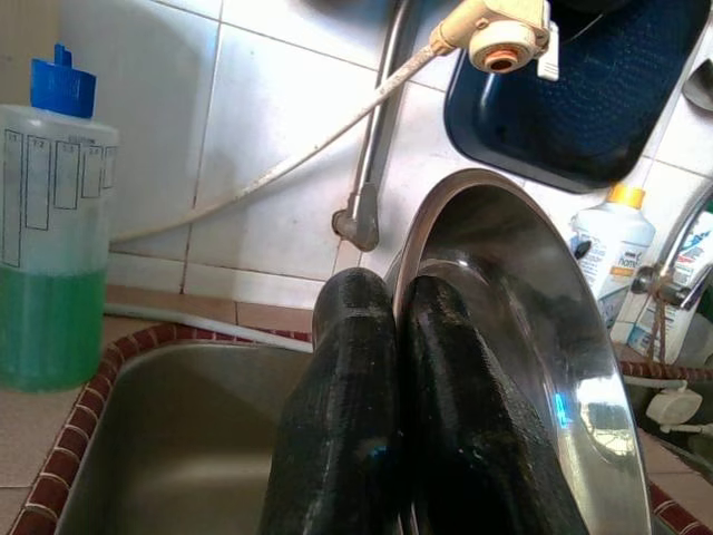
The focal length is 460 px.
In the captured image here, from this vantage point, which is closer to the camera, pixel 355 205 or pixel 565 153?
pixel 355 205

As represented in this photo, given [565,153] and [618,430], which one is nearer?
[618,430]

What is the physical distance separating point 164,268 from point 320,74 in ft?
0.840

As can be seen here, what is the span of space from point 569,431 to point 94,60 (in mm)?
463

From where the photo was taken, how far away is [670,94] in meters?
0.518

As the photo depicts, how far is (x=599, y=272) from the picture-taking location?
550 millimetres

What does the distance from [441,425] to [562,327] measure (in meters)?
0.174

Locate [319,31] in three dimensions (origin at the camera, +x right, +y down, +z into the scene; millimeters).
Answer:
(-42, -233, 439)

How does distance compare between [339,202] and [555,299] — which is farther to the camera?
[339,202]

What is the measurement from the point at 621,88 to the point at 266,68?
38.8 cm

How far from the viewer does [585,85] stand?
0.481 meters

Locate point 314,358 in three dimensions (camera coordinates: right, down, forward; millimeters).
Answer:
(-8, 15, 73)

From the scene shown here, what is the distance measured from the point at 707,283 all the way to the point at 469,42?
54.5 centimetres

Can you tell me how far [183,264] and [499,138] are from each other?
14.39 inches

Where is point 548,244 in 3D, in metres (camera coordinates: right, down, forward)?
(0.084, -0.010, 0.198)

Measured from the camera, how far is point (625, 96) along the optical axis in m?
0.499

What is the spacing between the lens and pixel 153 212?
0.440 meters

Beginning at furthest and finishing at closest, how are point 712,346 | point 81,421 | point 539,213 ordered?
point 712,346 → point 81,421 → point 539,213

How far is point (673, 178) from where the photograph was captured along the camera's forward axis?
2.079 ft

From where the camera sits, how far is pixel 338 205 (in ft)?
1.623

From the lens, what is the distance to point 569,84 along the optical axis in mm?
476

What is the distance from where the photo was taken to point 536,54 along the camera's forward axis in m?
0.308

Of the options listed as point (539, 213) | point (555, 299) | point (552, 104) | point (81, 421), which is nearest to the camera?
point (539, 213)
